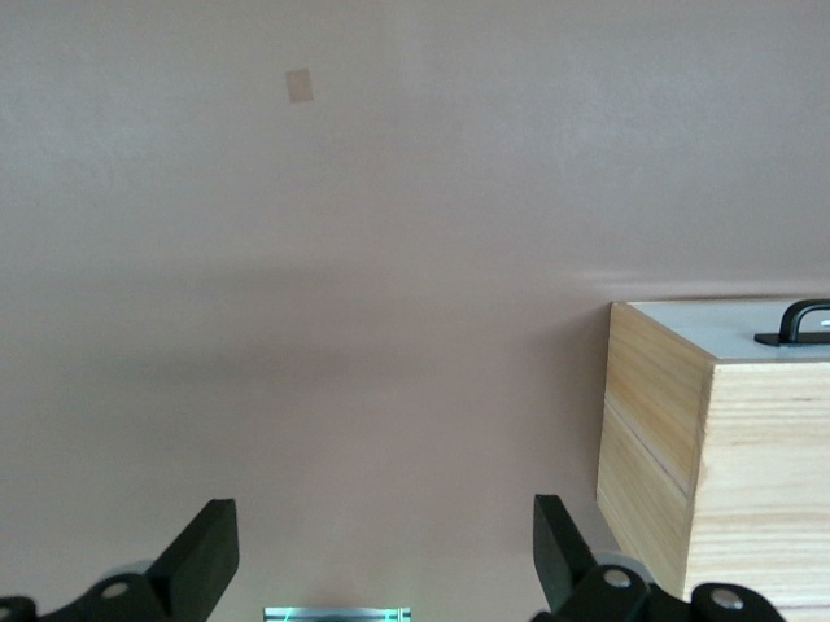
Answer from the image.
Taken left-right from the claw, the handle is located 30.4cm right.
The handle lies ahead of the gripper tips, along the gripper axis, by 23.7cm.
